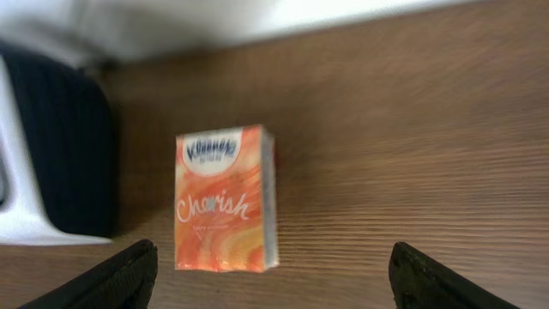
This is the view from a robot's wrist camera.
Q1. Checking: how far is pixel (x=254, y=142) from my camera right now?
A1. 14 centimetres

Q2. Judge whether the white scanner at (x=34, y=172) lies more than 20 centimetres away from the camera. (Y/N)
A2. N

Q3. I need to know which of pixel (x=171, y=286) and pixel (x=250, y=214) is farther from the camera.
A3. pixel (x=171, y=286)

Q4. Estimate how far from the lens the small orange tissue pack at (x=225, y=199) is.
A4. 14 centimetres

